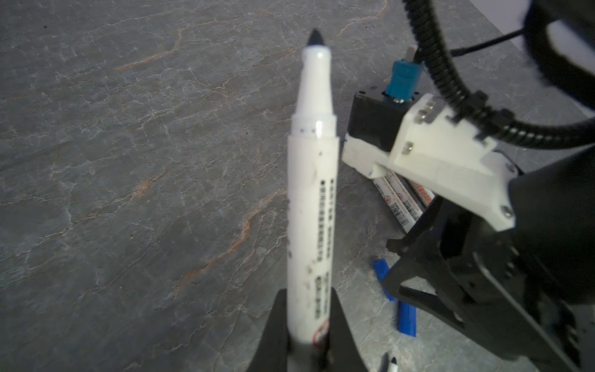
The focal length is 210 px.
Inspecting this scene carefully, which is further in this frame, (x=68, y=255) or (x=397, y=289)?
(x=68, y=255)

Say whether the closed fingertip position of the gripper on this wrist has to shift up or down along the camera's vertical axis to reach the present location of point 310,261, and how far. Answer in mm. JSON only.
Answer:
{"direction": "up", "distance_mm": 32}

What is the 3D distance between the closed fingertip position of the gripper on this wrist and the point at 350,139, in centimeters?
9.0

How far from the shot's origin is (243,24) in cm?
33.4

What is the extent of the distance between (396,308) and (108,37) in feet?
1.545

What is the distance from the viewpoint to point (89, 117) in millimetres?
236

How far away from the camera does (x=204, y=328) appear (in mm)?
176

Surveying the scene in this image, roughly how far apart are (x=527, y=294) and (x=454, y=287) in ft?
0.083

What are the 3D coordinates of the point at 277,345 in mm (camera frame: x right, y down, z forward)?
(-8, 47, 65)

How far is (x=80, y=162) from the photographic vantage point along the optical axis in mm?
215

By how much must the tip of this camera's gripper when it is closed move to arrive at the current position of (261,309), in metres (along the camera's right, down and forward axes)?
(-0.035, 0.054, 0.093)

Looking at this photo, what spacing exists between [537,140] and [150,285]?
271mm

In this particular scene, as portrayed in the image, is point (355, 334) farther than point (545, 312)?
Yes

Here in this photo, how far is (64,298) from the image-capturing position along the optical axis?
171mm

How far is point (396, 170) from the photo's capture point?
0.118 meters

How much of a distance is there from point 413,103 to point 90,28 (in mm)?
422

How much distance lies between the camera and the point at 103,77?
259mm

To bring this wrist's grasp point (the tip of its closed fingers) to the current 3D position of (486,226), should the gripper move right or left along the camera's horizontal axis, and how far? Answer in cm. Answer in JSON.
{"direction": "right", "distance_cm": 8.4}

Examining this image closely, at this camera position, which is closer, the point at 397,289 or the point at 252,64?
the point at 397,289

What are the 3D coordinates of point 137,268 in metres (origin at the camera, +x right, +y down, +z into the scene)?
(-0.146, 0.071, 0.186)

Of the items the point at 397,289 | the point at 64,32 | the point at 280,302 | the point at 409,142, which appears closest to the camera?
the point at 280,302

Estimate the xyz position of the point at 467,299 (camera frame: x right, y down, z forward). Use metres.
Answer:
(0.078, 0.051, 0.099)

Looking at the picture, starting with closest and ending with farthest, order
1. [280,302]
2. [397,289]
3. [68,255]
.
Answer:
[280,302]
[397,289]
[68,255]

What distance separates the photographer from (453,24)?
0.421 meters

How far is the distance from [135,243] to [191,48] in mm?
254

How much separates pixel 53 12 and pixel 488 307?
54.2 centimetres

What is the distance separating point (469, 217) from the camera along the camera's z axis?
4.18 inches
